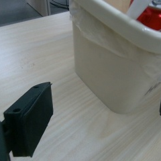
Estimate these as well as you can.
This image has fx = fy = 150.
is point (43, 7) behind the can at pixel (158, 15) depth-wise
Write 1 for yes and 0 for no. 1
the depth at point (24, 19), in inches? 64.2in.
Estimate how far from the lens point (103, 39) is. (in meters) 0.162m.
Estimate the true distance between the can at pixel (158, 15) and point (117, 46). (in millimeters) 53mm.
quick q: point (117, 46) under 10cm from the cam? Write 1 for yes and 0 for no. 0
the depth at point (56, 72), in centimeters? 28.3cm.
